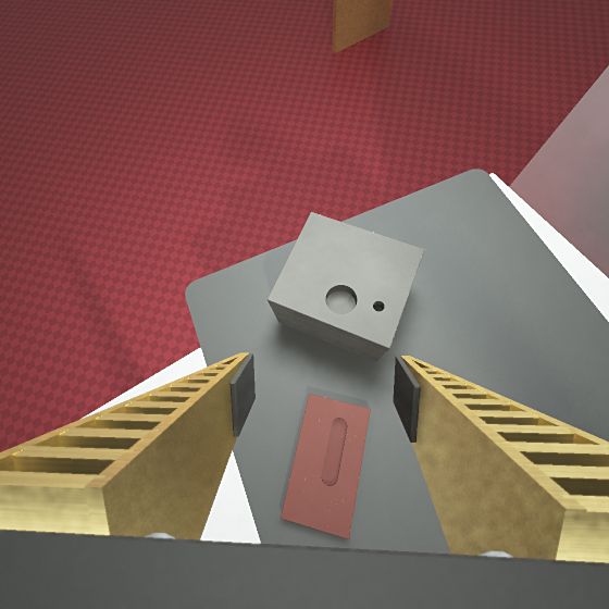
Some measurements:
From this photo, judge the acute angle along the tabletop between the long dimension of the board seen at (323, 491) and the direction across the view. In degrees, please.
76 degrees.
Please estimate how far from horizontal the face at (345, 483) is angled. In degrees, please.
0 degrees.
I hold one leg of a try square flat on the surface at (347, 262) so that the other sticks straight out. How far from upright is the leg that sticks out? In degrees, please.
0 degrees.
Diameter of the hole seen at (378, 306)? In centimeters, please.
1 cm.
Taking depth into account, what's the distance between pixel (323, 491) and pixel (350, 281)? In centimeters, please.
20 cm.
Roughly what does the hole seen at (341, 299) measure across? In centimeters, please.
3 cm.
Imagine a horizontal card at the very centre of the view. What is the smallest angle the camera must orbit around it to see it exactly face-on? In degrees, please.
20 degrees.
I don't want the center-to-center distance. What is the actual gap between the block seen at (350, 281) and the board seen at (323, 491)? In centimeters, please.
5 cm.
